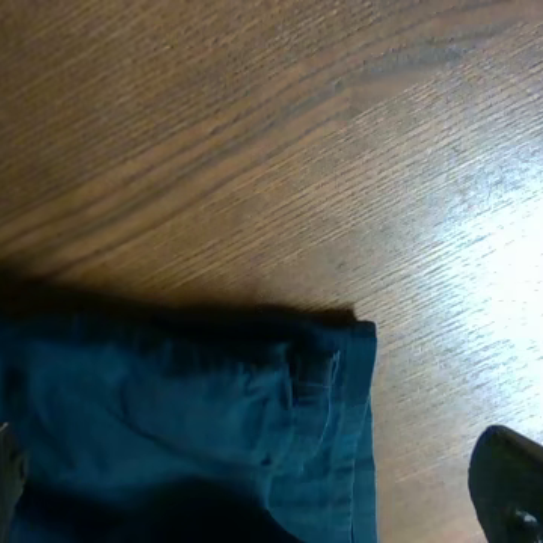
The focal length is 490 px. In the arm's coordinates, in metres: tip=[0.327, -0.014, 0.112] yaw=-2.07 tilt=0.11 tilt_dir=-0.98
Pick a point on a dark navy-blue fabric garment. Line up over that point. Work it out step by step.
Dark navy-blue fabric garment: pixel (165, 409)
Going straight down, the gripper lands at: (233, 258)
Offset right in the picture ≈ -0.026 m
Offset up in the picture ≈ -0.046 m
Picture right, in the arm's axes = (cos(yaw), sin(yaw)) = (cos(-2.07), sin(-2.07)) = (-0.479, -0.878)
Picture up, in the arm's axes = (-sin(yaw), cos(yaw)) = (0.878, -0.479)
Move = offset right × picture right + offset up × picture up = -0.026 × (-0.479, -0.878) + (-0.046) × (0.878, -0.479) = (-0.028, 0.045) m
Target = tip + move = (0.327, -0.014) + (-0.028, 0.045) = (0.299, 0.031) m
Length of the move = √((-0.028)² + 0.045²) = 0.053 m
Lined up to begin with (within 0.02 m)? 0.053 ≥ 0.02, so no
